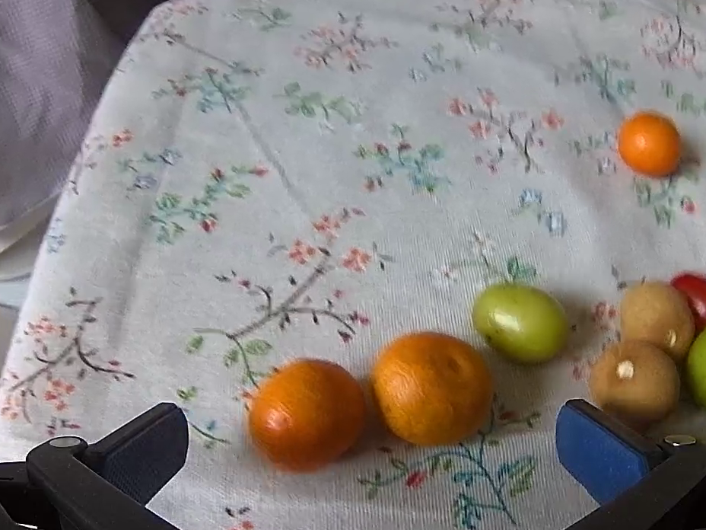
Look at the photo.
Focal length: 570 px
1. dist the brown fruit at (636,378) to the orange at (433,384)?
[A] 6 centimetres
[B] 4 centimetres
A
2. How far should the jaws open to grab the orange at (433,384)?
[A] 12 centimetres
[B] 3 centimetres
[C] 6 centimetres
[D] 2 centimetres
B
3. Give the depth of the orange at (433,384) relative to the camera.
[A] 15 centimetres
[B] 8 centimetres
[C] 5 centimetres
A
